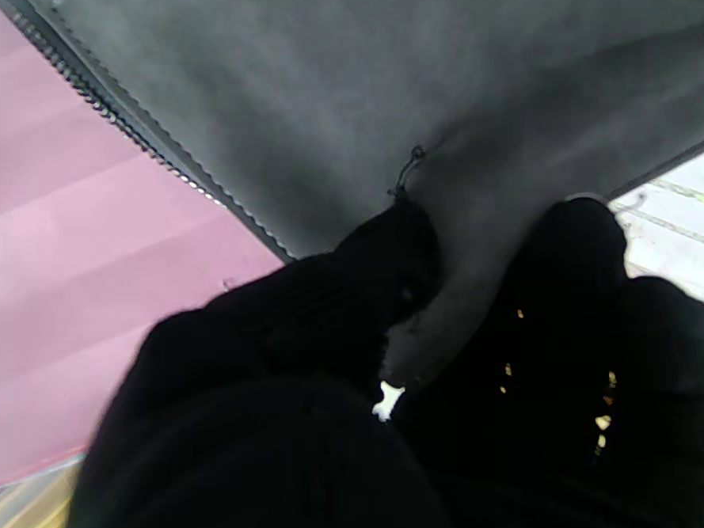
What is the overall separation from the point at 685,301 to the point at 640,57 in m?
0.06

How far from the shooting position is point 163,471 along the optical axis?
5.3 cm

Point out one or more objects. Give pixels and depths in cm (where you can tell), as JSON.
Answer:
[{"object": "grey pouch", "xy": [442, 100], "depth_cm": 12.3}, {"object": "pink sheet", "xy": [29, 260]}]

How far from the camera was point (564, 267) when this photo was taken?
0.10 metres

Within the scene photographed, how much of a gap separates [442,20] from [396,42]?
1.3 centimetres

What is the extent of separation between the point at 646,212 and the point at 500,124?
0.25 metres

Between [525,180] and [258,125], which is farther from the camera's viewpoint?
[258,125]

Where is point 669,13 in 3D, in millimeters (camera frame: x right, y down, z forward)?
(80, -63, 102)

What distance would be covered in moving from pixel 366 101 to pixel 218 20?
47 mm

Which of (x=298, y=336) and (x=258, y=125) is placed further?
(x=258, y=125)

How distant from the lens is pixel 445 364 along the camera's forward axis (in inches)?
4.78

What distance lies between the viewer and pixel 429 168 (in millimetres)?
120

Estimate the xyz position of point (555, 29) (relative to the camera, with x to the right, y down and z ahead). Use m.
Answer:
(0.053, -0.061, 0.109)

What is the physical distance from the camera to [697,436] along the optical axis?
0.08 m

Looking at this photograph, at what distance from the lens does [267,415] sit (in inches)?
2.23

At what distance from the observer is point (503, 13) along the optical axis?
0.11 metres

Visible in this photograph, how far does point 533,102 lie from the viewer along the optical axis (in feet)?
0.37

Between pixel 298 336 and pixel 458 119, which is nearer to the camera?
pixel 298 336
